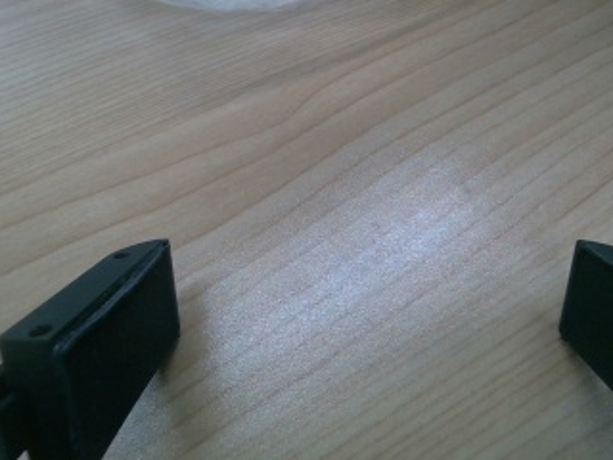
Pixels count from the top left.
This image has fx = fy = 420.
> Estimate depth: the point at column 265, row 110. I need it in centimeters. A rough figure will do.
13
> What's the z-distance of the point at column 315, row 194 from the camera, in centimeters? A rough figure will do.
12
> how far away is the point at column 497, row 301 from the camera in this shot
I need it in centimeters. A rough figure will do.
10
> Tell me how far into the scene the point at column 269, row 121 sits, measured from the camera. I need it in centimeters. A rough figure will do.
13
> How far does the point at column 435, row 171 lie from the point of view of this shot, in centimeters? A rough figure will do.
12
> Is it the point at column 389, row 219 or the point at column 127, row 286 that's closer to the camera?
point at column 127, row 286
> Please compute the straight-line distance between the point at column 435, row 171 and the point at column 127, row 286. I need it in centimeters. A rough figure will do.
9
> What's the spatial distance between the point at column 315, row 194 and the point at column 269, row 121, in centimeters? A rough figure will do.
3
